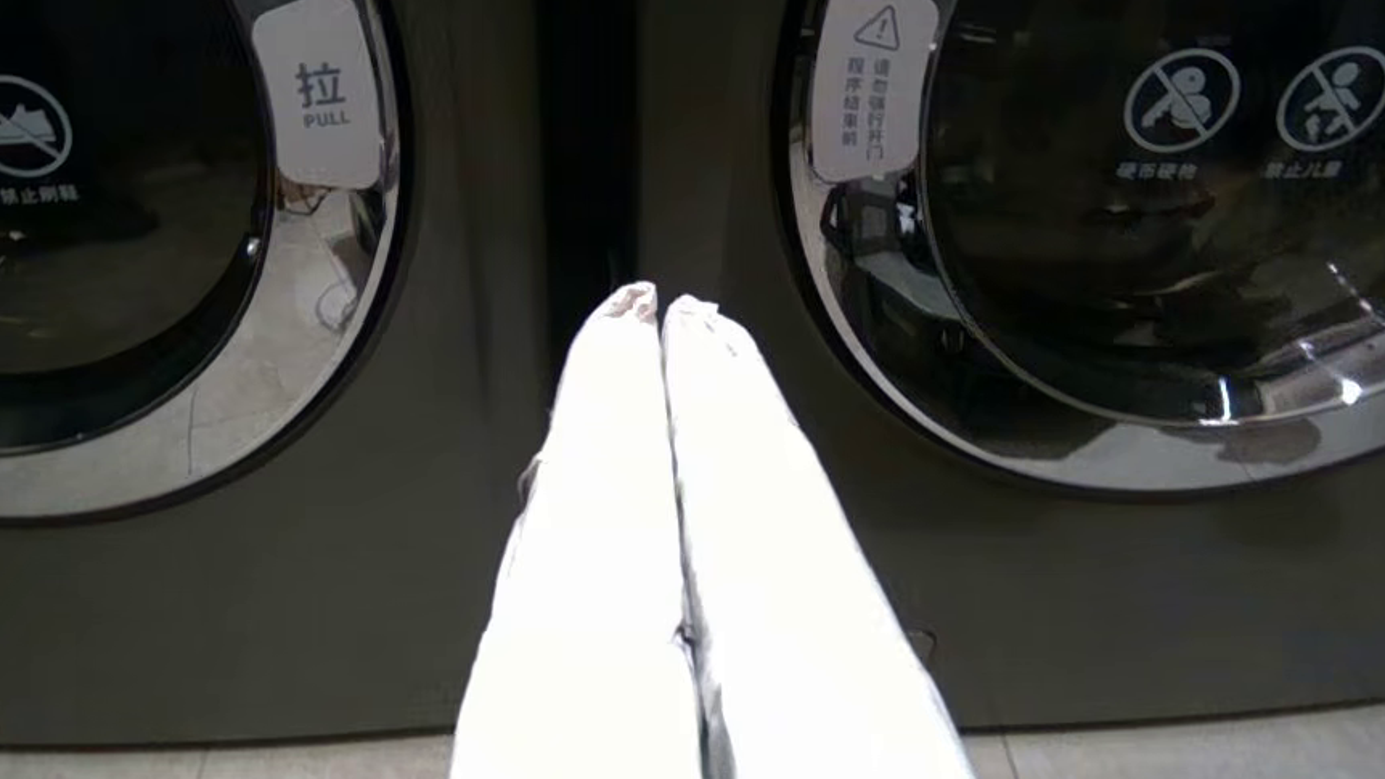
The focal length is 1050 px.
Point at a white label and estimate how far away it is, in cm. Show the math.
Pixel: (315, 71)
Edge pixels: (302, 0), (339, 187)
Size in the image = sqrt((339 - 302)^2 + (187 - 0)^2) = 191 px
Actual size ≈ 9.4 cm
Distance from the camera = focal length * actual size / size in the image = 1050 * 9.4 / 191 = 51.7 cm
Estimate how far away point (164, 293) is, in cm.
59.6
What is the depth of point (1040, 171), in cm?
54.3
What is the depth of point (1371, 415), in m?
0.634
